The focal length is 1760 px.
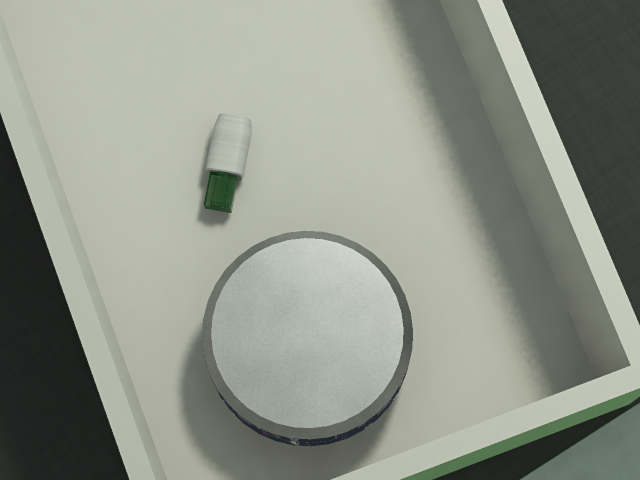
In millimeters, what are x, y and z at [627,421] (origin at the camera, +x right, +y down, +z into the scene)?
(282, 167, 1612)

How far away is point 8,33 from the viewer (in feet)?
2.515

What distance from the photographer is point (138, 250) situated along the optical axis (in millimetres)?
745

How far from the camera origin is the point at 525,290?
29.17 inches

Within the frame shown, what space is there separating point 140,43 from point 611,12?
0.207 meters

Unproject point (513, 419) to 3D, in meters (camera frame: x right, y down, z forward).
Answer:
(0.072, 0.067, 0.657)

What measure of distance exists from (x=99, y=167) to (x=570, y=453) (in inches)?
36.99

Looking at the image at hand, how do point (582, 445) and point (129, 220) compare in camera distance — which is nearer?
point (129, 220)

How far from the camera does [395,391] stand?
27.58 inches

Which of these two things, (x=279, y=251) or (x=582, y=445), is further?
(x=582, y=445)

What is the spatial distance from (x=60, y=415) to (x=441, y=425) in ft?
0.522

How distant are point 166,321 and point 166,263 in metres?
0.025

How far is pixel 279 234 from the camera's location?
0.747 metres

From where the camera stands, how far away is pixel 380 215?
2.455ft

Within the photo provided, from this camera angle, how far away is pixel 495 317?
29.07 inches

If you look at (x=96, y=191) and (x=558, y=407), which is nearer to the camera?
(x=558, y=407)

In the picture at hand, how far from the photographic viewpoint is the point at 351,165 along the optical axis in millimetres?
753

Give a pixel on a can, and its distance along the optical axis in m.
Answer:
(307,338), 0.701 m
